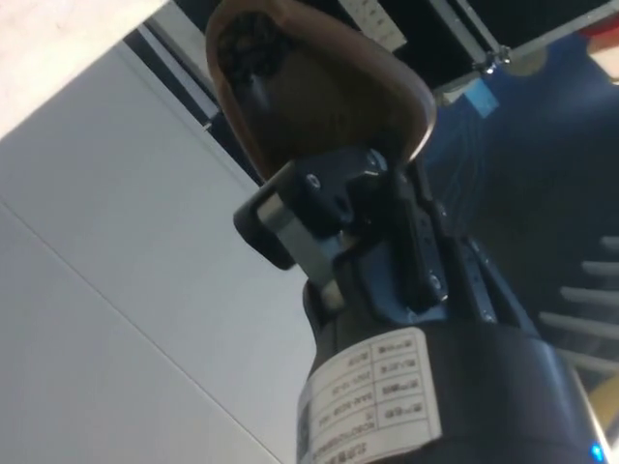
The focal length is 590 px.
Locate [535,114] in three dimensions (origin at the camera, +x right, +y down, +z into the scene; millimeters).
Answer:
(950, -542, 2511)

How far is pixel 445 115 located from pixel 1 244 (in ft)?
6.002

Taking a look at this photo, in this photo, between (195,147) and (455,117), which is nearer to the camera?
(195,147)

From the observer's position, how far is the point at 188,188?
4.033 feet

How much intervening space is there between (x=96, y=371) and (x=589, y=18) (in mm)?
1375

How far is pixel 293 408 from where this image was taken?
1.235 m

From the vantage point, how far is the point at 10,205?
1098mm

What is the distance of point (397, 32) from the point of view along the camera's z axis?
1866 millimetres

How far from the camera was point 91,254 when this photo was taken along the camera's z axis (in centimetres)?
113.5

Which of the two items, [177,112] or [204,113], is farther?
[204,113]

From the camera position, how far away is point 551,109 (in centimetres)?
251.8

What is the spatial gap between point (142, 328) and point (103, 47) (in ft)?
2.022

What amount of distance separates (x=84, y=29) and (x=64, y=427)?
79.0cm

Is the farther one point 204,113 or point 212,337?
point 204,113

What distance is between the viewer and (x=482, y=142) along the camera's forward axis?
8.125 feet

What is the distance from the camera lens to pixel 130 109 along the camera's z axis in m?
1.216

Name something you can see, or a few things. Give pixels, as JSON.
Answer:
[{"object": "cup", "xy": [309, 96]}]

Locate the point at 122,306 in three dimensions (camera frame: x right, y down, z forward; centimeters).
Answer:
(-36.4, 12.5, 114.0)
